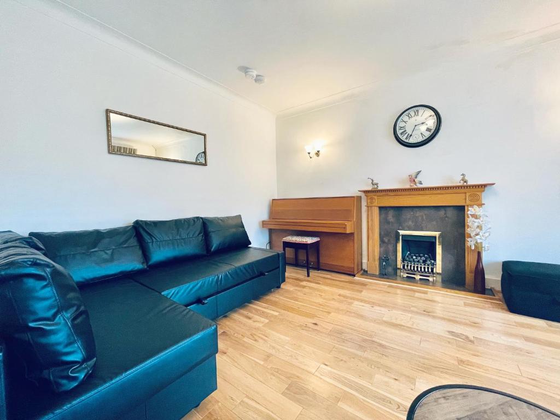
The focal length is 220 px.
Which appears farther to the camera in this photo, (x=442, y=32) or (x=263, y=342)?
(x=442, y=32)

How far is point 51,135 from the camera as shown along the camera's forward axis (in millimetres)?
1861

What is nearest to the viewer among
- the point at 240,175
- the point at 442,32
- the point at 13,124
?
the point at 13,124

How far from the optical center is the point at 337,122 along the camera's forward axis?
11.8 ft

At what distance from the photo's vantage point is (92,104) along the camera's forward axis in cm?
206

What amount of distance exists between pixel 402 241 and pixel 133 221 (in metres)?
3.40

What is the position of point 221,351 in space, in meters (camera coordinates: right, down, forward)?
(-0.44, 1.05, 1.63)

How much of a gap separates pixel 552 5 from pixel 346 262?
318 centimetres

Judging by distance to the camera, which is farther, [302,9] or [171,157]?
[171,157]

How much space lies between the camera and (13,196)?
1.70m

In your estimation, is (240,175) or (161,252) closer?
(161,252)

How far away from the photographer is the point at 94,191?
2.10m

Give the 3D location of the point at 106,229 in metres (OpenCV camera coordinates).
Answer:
(-1.54, 0.18, 1.95)

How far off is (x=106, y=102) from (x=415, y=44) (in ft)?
10.6

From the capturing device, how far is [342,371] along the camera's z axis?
1.42m

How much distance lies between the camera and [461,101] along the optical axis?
267cm

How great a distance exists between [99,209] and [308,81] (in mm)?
2902

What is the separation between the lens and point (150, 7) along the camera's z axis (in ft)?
6.08

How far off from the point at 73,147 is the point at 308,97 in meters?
3.00

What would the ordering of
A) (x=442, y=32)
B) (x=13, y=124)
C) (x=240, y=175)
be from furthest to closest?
1. (x=240, y=175)
2. (x=442, y=32)
3. (x=13, y=124)

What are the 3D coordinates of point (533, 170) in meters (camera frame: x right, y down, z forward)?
(2.73, -0.42, 2.37)

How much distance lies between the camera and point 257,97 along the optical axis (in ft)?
11.4

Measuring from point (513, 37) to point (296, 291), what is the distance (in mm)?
3608
